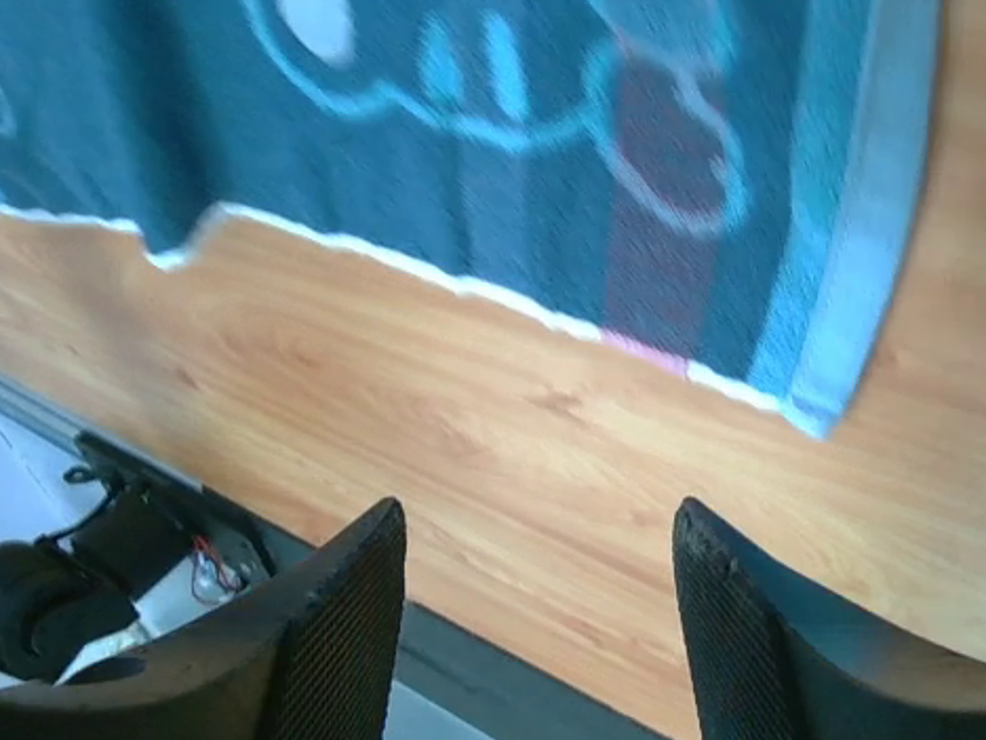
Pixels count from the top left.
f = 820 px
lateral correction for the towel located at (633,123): right
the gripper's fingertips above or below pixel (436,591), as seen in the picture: above
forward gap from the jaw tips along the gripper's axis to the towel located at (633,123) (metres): 0.09
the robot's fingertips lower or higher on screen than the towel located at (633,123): lower
